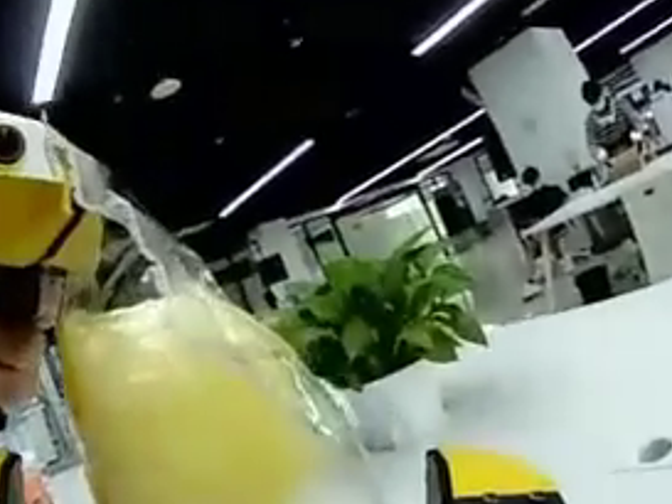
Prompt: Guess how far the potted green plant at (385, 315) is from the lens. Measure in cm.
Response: 78 cm

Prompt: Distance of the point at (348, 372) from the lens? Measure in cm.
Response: 79 cm

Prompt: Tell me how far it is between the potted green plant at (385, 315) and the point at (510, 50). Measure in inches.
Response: 202 in

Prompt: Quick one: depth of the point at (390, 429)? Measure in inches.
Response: 31 in

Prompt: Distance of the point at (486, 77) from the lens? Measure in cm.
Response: 533 cm

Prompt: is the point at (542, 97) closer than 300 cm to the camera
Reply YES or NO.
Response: NO

